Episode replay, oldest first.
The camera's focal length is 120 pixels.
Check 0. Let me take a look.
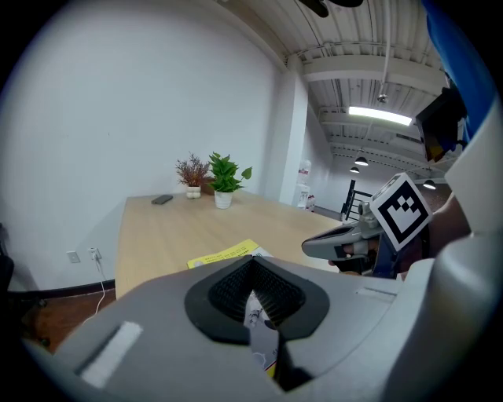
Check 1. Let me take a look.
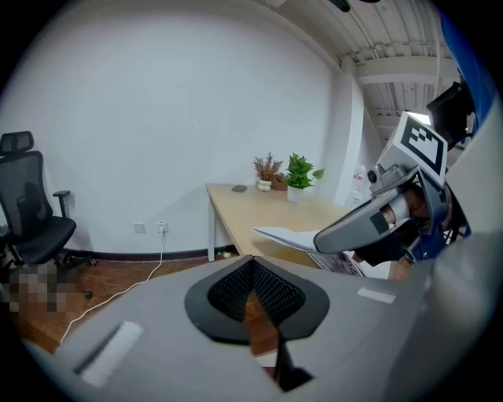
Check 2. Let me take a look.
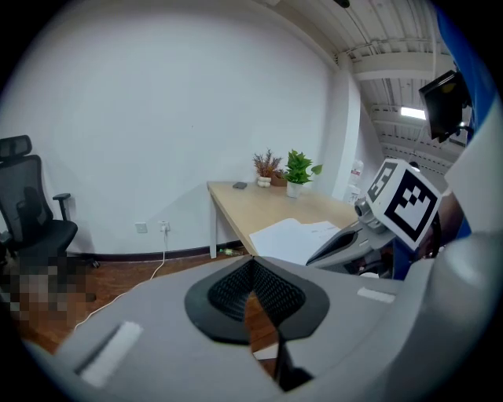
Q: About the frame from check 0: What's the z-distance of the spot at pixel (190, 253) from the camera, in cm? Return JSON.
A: {"value_cm": 28.3}
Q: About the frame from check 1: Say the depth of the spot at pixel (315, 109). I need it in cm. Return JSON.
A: {"value_cm": 107.8}
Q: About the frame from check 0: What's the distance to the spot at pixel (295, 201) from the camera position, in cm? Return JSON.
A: {"value_cm": 213.4}
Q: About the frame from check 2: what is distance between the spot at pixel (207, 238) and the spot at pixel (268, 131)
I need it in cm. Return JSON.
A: {"value_cm": 113.1}
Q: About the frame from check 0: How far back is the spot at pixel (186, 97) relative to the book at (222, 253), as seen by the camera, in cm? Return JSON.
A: {"value_cm": 36.3}
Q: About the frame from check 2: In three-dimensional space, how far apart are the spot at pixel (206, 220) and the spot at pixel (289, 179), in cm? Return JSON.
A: {"value_cm": 75.1}
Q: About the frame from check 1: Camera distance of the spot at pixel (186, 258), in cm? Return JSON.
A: {"value_cm": 98.5}
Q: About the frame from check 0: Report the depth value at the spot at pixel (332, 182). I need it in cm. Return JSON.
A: {"value_cm": 484.5}
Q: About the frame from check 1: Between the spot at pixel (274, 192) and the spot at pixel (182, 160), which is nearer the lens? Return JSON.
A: {"value": "spot at pixel (182, 160)"}
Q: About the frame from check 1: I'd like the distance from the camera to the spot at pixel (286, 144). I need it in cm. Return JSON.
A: {"value_cm": 107.2}
